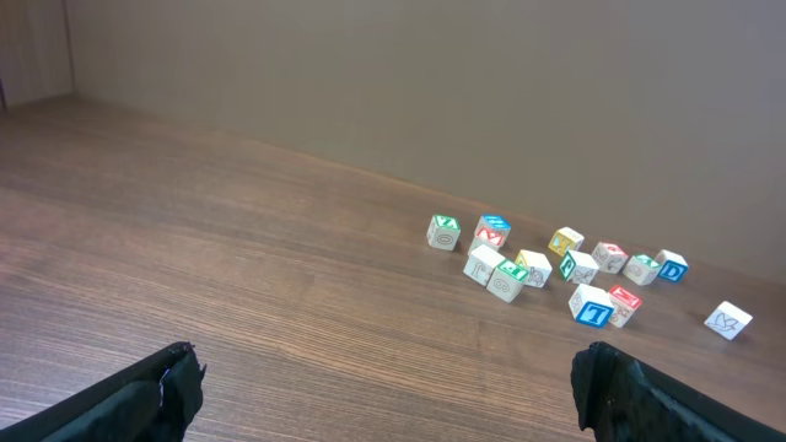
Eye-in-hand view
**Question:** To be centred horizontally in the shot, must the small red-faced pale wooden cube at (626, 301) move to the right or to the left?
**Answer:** left

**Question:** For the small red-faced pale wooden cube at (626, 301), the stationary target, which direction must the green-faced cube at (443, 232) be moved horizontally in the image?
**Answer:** right

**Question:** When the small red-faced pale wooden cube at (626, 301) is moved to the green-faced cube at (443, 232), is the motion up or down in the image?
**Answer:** up

